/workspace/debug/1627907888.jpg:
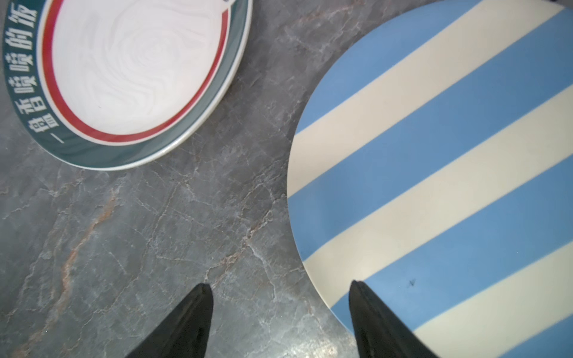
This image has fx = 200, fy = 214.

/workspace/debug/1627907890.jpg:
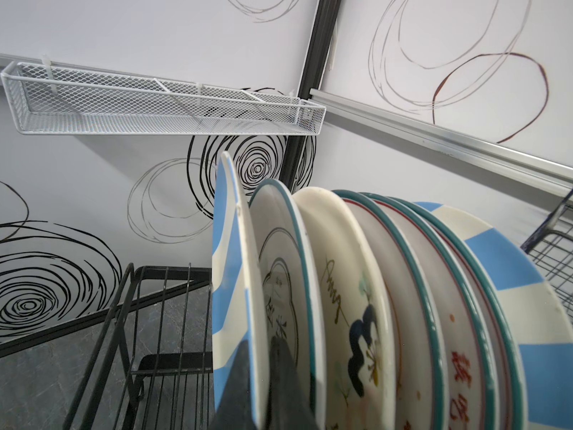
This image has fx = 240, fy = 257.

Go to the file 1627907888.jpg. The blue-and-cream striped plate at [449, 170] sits 115 mm from the camera.
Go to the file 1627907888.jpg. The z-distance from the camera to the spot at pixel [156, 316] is 147 mm.
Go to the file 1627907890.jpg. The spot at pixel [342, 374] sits 125 mm from the camera.
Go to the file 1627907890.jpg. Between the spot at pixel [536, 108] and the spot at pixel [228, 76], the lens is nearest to the spot at pixel [536, 108].
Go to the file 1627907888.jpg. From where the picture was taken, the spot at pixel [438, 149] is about 117 mm away.
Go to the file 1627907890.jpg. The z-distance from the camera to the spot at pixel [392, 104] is 448 mm.
